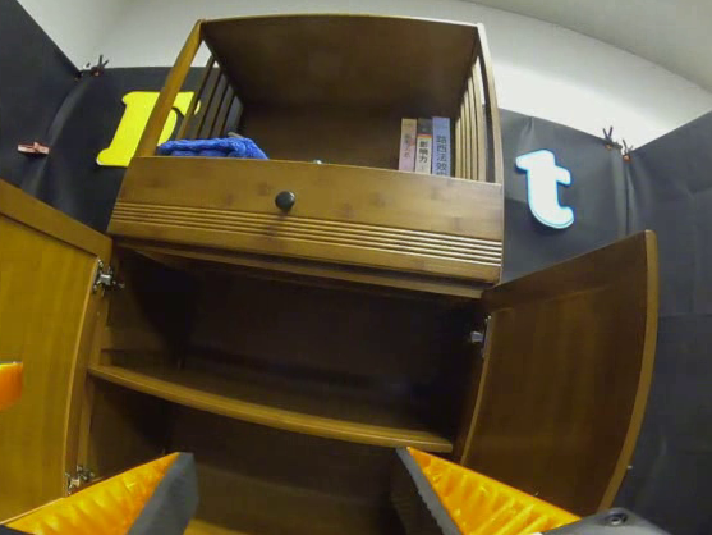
Query: Let me check the distance from the shoe cabinet at x=301, y=312 to the spot at x=330, y=74.
Result: 0.642 metres or so.
Query: I want to know how far the shoe cabinet at x=301, y=312 is from the camera.
Result: 0.837 metres from the camera.
Query: Let me know the depth of the spot at x=408, y=297.
Result: It's 0.592 metres away.
Query: Which is further off, the spot at x=504, y=371 or the spot at x=330, y=74?
Result: Looks like the spot at x=330, y=74.
